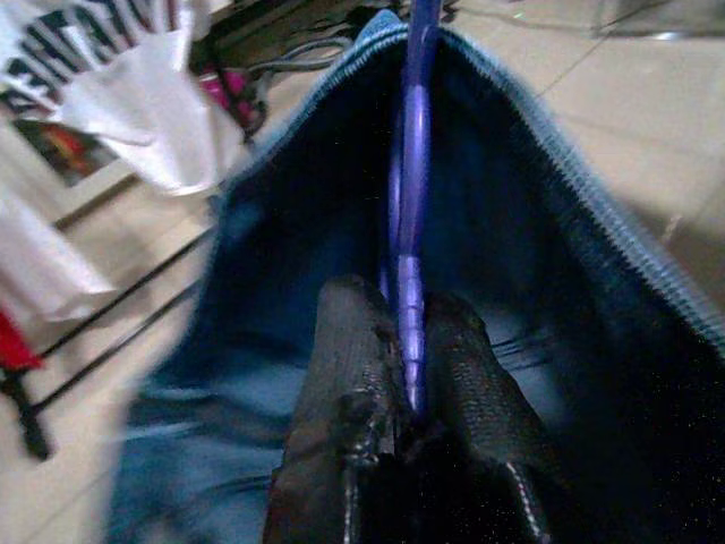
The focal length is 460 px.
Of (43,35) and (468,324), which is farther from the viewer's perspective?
(43,35)

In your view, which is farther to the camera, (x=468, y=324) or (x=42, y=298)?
(x=42, y=298)

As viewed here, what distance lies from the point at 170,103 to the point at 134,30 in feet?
0.434

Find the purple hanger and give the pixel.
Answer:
(408, 203)

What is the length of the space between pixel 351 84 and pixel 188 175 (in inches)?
38.22

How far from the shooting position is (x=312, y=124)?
0.311ft

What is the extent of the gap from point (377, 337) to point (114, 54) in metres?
0.932

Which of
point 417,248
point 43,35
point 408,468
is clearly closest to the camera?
point 408,468

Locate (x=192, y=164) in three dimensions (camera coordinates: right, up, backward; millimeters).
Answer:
(-351, 214, -960)

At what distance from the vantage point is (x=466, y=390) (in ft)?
0.207

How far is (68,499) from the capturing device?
2.783 feet

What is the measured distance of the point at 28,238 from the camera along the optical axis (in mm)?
772

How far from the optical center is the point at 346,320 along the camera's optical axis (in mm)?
71

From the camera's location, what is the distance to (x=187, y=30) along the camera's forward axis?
0.767 m

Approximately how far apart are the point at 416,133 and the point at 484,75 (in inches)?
0.71

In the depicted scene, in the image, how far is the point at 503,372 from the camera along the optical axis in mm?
67

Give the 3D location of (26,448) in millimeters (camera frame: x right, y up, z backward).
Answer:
(-677, -371, -930)

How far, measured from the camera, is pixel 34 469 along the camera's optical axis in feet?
2.947
